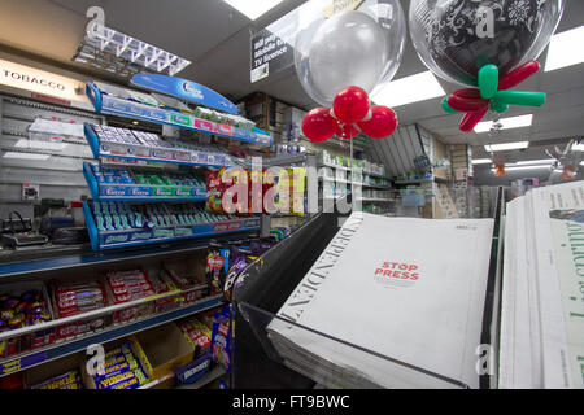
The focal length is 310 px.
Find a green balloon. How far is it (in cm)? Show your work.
Pixel: (521, 97)
Endpoints: (495, 96), (544, 99)
Size in pixels = √((544 - 495)² + (99 - 96)²) = 49 px
True size ≈ 12.8 cm
Distance = focal length · true size / size in pixels = 310 · 12.8 / 49 = 81.0 cm
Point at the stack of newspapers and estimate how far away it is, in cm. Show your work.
Pixel: (389, 306)
Endpoints: (278, 350), (488, 265)
Size in pixels = √((488 - 278)² + (350 - 265)²) = 227 px
True size ≈ 32.0 cm
Distance = focal length · true size / size in pixels = 310 · 32.0 / 227 = 43.7 cm
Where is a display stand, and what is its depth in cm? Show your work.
Pixel: (284, 280)
Endpoints: (238, 317), (497, 306)
Size in pixels = √((497 - 238)² + (317 - 306)²) = 259 px
True size ≈ 42.3 cm
Distance = focal length · true size / size in pixels = 310 · 42.3 / 259 = 50.6 cm
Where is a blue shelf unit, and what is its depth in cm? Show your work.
Pixel: (171, 118)
Endpoints: (88, 97), (271, 142)
Size in pixels = √((271 - 88)² + (142 - 97)²) = 188 px
True size ≈ 88.9 cm
Distance = focal length · true size / size in pixels = 310 · 88.9 / 188 = 146.6 cm
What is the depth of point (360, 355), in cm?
39.2
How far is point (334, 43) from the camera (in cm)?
106.2
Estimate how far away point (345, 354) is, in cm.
40.0
